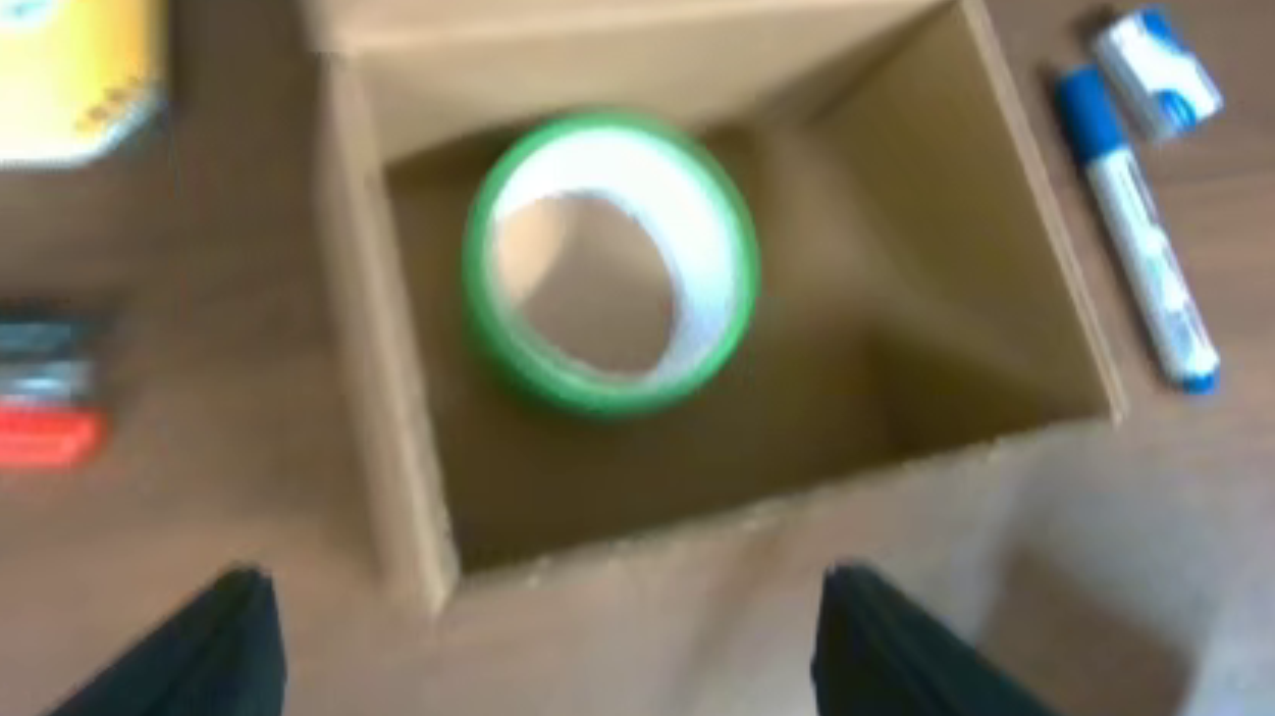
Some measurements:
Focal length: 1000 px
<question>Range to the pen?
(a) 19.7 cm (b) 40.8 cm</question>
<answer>b</answer>
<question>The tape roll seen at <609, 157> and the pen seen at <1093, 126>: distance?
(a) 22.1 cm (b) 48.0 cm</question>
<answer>a</answer>
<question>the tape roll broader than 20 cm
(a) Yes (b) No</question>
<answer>b</answer>
